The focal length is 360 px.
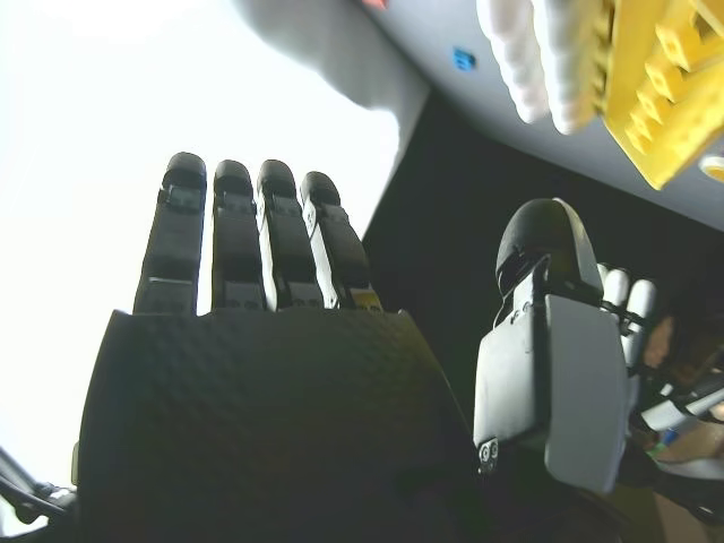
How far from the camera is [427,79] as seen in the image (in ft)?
2.10

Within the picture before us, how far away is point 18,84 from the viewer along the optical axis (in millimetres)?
281

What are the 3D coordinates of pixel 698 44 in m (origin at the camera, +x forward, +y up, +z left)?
(0.184, 0.137, -0.186)

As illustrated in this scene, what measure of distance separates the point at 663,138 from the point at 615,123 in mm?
51

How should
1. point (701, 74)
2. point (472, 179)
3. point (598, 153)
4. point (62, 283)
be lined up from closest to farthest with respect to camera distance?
point (701, 74) → point (62, 283) → point (598, 153) → point (472, 179)

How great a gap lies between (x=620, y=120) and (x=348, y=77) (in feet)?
1.22

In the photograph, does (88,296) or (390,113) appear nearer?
(88,296)

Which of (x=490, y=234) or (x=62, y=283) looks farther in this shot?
(x=490, y=234)

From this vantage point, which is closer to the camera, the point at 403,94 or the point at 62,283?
the point at 62,283

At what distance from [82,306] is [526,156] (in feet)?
2.69

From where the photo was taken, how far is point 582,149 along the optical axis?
1.893 feet

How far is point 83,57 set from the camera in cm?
30.5

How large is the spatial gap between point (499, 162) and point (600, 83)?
482 millimetres

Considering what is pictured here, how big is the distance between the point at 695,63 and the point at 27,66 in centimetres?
48.4

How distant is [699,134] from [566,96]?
117mm

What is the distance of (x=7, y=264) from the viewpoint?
1.098 feet

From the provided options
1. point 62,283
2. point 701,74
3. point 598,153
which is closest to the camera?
point 701,74

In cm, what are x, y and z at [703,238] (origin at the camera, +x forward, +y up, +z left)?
(60.8, 9.5, -60.5)

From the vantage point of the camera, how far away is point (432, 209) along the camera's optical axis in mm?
766

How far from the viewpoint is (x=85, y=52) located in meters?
0.30

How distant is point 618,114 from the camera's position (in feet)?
1.03

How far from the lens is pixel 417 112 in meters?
0.68

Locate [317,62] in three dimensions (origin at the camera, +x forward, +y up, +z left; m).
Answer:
(0.482, 0.312, 0.063)
